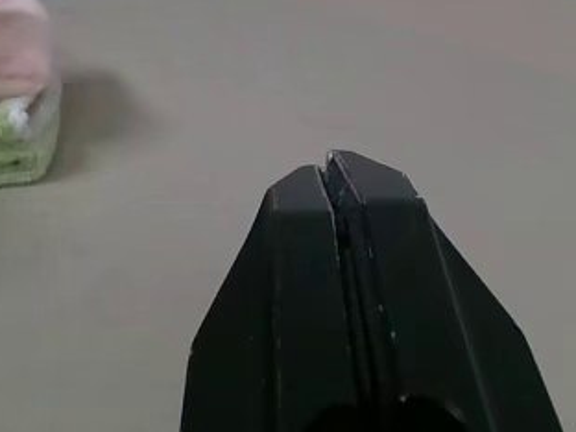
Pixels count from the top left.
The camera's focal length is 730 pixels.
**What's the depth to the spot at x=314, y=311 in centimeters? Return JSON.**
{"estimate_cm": 6.6}

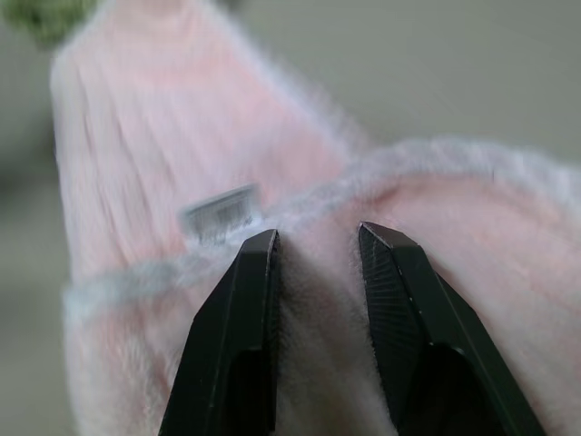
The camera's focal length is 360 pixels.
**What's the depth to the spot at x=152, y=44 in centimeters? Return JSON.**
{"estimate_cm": 19.3}

